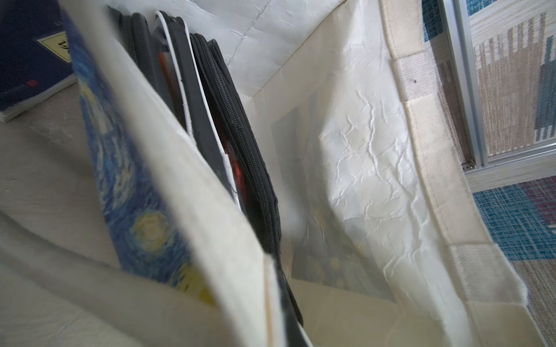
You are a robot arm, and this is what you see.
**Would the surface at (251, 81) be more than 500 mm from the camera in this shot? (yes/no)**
no

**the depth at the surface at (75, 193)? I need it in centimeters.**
19.0 cm

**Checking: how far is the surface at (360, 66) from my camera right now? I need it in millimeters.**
198 mm

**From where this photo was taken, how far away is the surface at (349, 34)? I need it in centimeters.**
19.7 cm

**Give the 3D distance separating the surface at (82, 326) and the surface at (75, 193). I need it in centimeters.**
11.2 cm

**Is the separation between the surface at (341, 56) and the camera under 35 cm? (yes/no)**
yes

